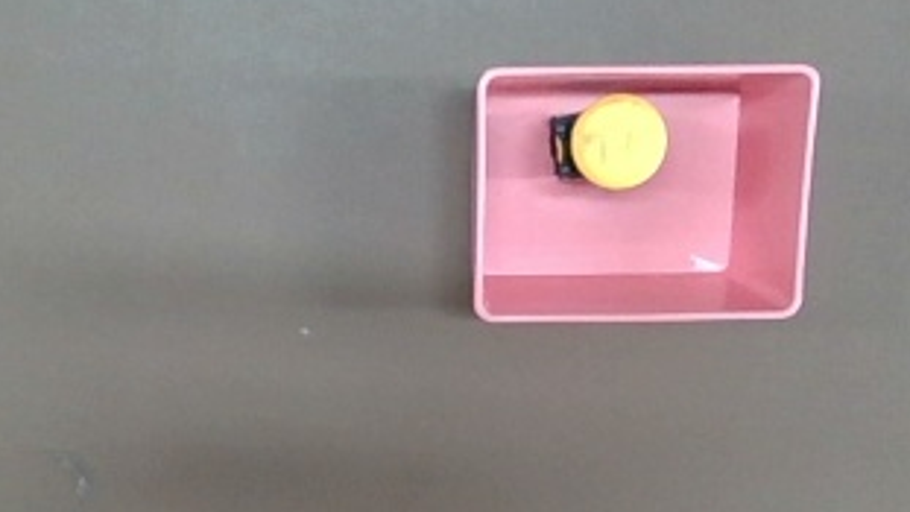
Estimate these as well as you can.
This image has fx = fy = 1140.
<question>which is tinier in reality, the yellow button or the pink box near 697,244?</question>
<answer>The yellow button.</answer>
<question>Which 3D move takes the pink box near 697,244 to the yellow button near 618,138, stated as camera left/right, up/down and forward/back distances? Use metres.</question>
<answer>Left 0.064 m, then up 0.034 m, then back 0.092 m.</answer>
